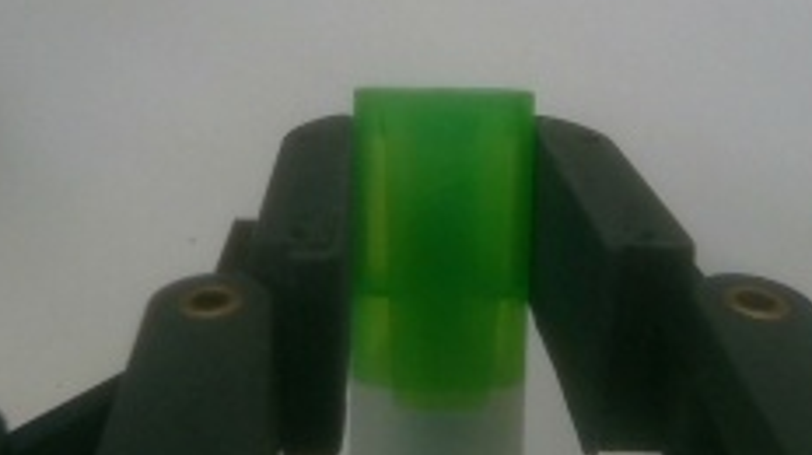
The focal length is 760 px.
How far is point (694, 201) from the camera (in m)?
0.230
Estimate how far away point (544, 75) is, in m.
0.272
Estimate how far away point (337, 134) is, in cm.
9.7
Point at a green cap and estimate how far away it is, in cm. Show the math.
Location: (442, 141)
Edges: (444, 92), (444, 404)
Span in the image = 404 - 92 = 312 px
Real span ≈ 3.8 cm
Distance = focal length * real span / span in the image = 760 * 3.8 / 312 = 9.3 cm
